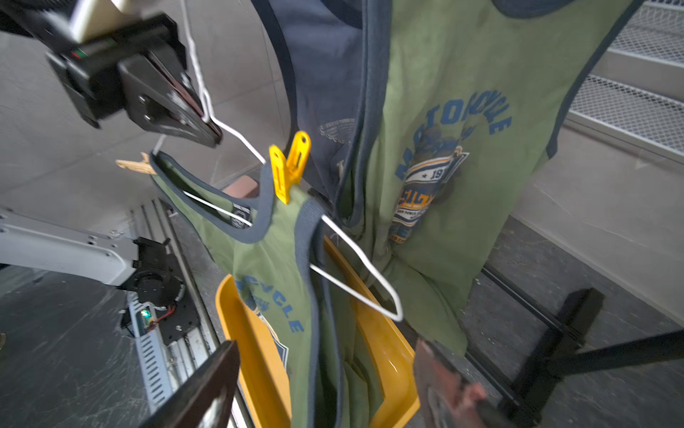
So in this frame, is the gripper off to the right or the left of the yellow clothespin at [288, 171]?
right
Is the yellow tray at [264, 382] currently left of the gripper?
Yes.
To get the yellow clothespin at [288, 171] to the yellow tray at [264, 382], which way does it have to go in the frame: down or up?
down
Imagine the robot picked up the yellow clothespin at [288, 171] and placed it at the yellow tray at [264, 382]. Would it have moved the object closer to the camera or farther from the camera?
farther
